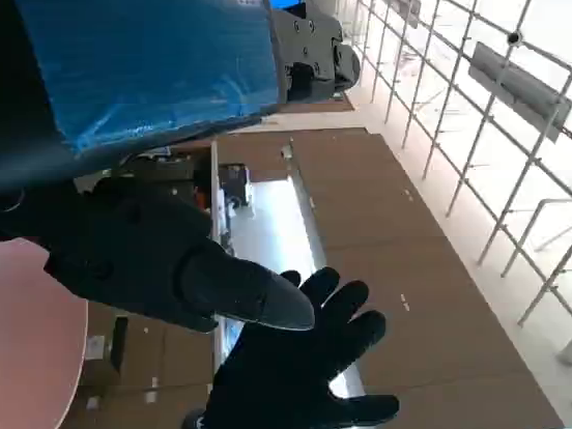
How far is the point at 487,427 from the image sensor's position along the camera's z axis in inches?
83.58

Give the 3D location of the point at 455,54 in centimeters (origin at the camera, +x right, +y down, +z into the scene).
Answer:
(166.6, -157.3, 391.2)

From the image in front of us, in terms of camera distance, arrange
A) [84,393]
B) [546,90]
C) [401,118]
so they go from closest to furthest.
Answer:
[84,393] < [546,90] < [401,118]

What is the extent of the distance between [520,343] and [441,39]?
2.953m

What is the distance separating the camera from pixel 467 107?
12.580 ft

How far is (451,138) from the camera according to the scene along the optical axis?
4.031m

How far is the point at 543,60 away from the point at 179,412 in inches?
139.12

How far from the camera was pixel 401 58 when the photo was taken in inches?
182.35

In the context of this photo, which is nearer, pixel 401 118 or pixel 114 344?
pixel 114 344

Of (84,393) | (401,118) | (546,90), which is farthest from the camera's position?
(401,118)

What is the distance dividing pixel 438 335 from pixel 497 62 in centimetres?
242.4

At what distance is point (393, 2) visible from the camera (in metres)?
4.709

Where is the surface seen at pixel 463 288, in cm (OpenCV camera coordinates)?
(122.5, 51.0, 278.1)

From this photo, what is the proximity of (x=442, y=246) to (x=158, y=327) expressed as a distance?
2112mm

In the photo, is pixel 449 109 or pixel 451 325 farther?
pixel 449 109

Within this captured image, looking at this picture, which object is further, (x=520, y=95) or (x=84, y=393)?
(x=520, y=95)

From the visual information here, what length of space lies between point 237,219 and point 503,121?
2.416 m

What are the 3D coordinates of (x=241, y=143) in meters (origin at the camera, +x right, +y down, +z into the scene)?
(-0.430, -0.697, 3.986)

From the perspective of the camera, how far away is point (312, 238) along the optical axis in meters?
3.196

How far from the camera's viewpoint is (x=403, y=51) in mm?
4602

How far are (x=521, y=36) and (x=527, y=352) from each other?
8.018ft

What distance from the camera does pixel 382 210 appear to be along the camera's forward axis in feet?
10.966

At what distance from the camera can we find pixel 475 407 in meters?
2.194
